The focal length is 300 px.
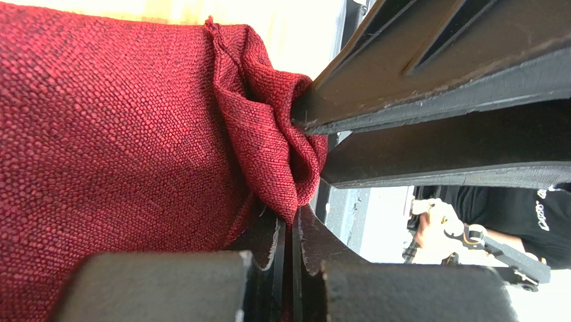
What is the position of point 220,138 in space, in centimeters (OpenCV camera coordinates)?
(-2.3, -0.8, 10.5)

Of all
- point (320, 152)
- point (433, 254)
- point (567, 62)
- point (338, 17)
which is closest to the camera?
point (567, 62)

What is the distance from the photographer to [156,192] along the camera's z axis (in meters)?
0.090

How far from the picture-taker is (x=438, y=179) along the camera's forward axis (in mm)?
102

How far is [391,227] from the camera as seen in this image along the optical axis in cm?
49.2

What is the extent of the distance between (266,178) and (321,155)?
2.5 centimetres

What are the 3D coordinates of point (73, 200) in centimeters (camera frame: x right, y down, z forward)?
(-5.0, 0.9, 7.1)

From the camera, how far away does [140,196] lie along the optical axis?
0.281 feet

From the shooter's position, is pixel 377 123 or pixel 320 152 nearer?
pixel 377 123

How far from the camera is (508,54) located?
0.069m

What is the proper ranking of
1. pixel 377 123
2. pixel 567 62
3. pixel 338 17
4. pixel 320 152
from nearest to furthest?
1. pixel 567 62
2. pixel 377 123
3. pixel 320 152
4. pixel 338 17

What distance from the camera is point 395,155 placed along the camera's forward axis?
0.107m

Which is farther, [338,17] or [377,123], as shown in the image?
[338,17]

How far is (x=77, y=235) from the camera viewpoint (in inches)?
2.90

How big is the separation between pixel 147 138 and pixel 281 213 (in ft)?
0.168

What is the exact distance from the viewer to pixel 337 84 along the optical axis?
3.69 inches

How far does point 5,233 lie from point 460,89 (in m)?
0.106

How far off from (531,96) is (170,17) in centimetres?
10.0

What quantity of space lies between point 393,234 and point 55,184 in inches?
20.41

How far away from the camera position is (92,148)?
0.070 m

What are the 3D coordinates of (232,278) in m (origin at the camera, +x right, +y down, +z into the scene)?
(-0.006, 0.013, 0.032)

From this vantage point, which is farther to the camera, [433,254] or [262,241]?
[433,254]

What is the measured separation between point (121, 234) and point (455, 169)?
10.3 cm
